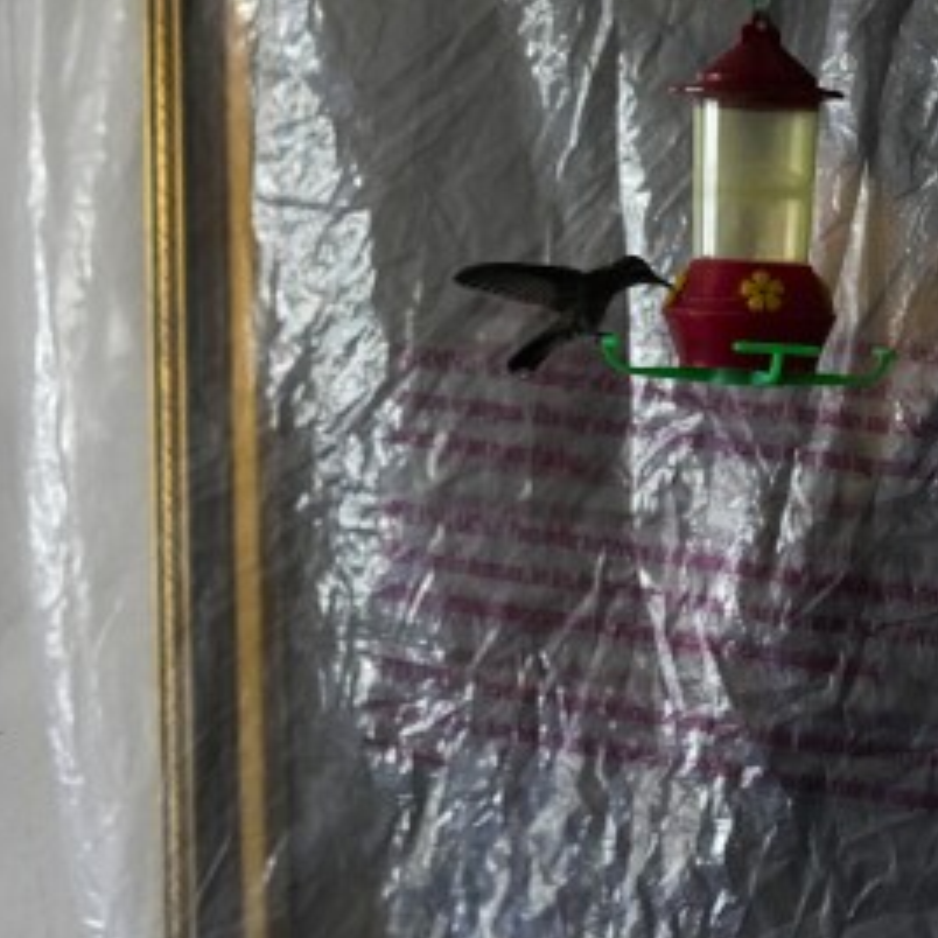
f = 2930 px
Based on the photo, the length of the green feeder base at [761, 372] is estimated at 0.13 m.
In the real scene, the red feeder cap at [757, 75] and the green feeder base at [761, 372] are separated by 0.14 m, point to point.
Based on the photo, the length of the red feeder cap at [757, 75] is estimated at 0.07 m.
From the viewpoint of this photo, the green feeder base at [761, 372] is 1.34 m away.
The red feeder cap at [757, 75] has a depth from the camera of 1.34 m.
